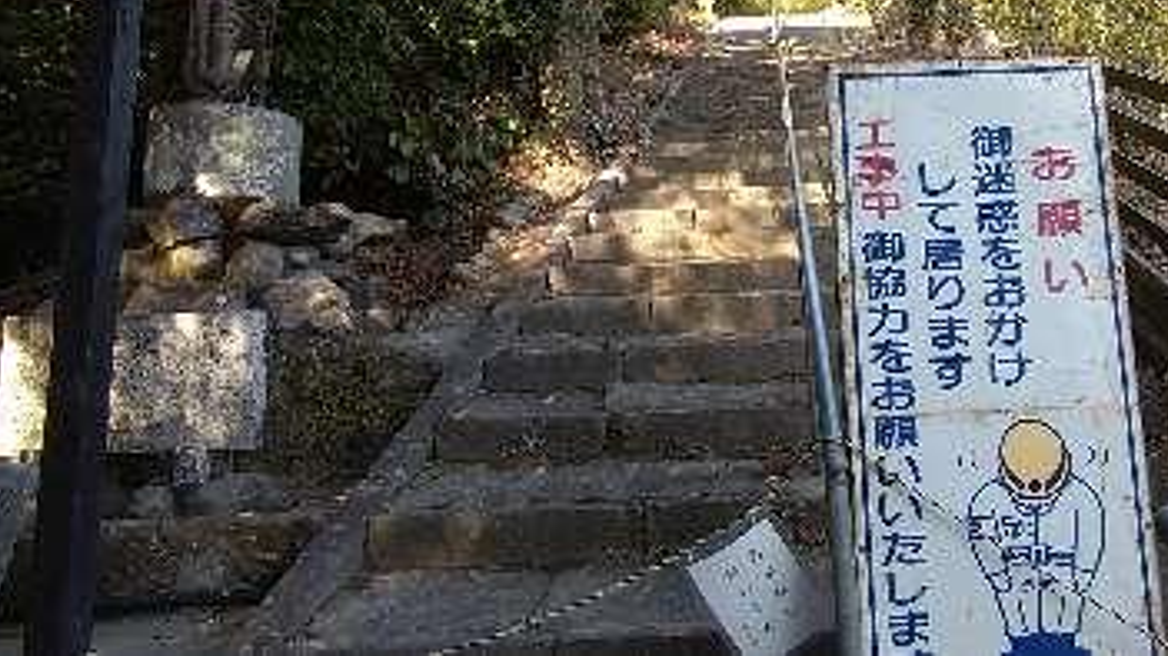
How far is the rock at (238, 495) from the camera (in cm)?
530.5
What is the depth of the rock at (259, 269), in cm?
714.8
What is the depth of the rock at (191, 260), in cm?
705.5
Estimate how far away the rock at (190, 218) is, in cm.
713.7
